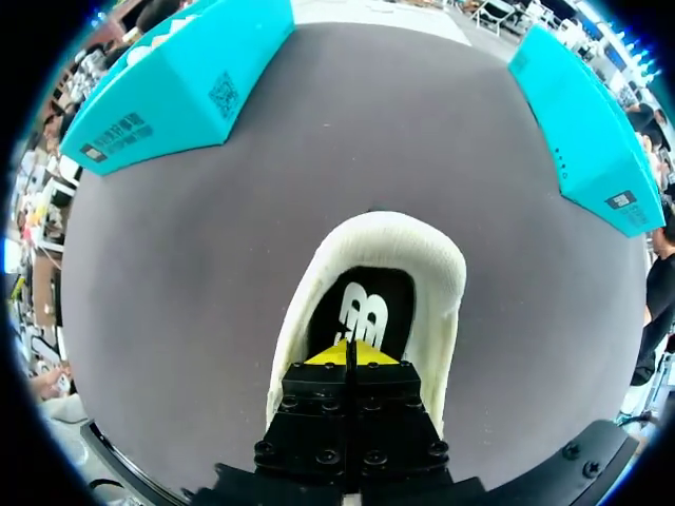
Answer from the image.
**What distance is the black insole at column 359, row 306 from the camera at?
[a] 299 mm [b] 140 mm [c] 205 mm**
b

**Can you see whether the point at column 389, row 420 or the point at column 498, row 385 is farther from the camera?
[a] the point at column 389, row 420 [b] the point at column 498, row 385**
b

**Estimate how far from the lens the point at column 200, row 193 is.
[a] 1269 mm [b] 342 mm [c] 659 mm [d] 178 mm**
d

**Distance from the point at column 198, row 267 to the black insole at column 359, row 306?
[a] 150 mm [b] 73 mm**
a

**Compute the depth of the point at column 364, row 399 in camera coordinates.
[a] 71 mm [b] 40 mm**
a

